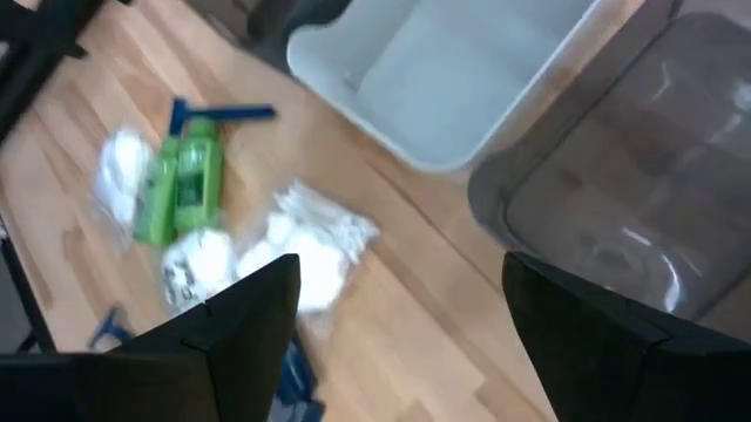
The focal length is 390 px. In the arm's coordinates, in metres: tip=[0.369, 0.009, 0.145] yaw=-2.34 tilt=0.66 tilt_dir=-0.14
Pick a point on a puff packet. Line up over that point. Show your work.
Puff packet: at (311, 247)
Where the gripper would land: (489, 274)
Gap right in the image: about -0.116 m
Gap up in the image: about 0.019 m
Image right, in the arm's axes = (cos(yaw), sin(yaw)) = (cos(-2.34), sin(-2.34)) = (-0.696, -0.718)
Image up, in the arm's axes = (-sin(yaw), cos(yaw)) = (0.718, -0.696)
Move = gap right * image right + gap up * image up = -0.116 * (-0.696, -0.718) + 0.019 * (0.718, -0.696) = (0.094, 0.070) m
Goal = tip + move = (0.369, 0.009) + (0.094, 0.070) = (0.463, 0.079) m
Distance to move = sqrt(0.094^2 + 0.070^2) = 0.117 m
Already lined up (within 0.02 m)? 0.117 >= 0.02, so no
